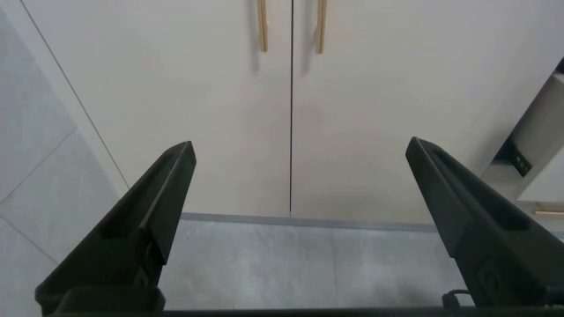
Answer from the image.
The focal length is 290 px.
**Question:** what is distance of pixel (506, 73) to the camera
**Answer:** 41.5 cm

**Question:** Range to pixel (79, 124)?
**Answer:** 52.7 cm

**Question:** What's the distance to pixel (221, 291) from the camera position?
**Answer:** 67.8 cm

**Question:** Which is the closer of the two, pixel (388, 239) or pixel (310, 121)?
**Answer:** pixel (310, 121)

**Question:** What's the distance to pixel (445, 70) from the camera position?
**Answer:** 41.6 cm

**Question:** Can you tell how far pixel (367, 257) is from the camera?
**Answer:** 71.8 cm

